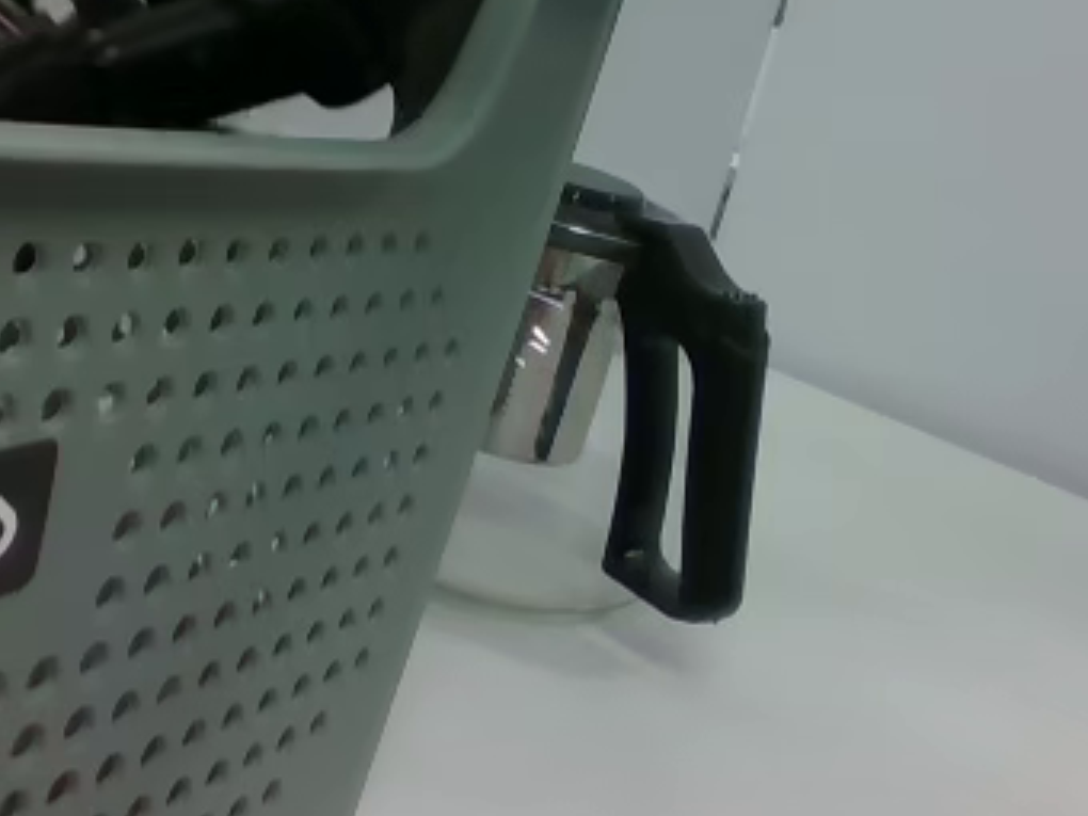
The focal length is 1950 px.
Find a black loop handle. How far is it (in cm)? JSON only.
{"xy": [686, 308], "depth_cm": 53.1}
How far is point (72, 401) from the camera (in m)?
0.261
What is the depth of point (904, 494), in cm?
80.2
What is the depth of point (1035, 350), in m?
0.909
